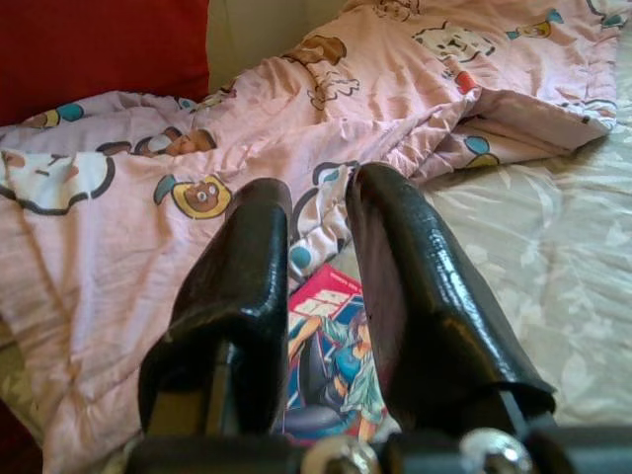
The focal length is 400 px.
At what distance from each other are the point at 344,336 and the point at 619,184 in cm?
46.9

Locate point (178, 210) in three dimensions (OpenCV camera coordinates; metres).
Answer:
(-0.163, -0.026, 0.482)

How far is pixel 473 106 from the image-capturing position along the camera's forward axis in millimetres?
580

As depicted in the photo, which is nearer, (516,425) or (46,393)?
(516,425)

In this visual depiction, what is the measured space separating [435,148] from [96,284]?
18.27 inches

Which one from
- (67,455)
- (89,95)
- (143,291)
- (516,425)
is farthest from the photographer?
(89,95)

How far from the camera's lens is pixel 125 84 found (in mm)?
716

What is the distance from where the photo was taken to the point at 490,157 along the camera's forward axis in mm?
575

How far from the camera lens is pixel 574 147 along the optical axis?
0.59 metres

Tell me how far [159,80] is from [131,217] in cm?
41.7

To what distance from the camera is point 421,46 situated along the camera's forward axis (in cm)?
87.3

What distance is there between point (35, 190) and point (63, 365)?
0.21 metres

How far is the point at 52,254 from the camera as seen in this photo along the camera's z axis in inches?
16.45

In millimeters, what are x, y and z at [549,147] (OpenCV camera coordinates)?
(361, -128, 595)

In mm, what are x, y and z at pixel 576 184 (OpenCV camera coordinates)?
(378, -68, 560)

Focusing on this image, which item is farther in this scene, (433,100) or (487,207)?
(433,100)

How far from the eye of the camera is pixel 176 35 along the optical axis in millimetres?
728

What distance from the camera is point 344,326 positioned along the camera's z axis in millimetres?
402

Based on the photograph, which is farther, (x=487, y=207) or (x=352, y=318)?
(x=487, y=207)

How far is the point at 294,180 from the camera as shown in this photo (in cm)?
51.3

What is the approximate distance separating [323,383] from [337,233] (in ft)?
0.60

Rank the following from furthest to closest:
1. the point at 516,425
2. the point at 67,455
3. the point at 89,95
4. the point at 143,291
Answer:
1. the point at 89,95
2. the point at 143,291
3. the point at 67,455
4. the point at 516,425

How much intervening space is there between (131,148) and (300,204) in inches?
12.16
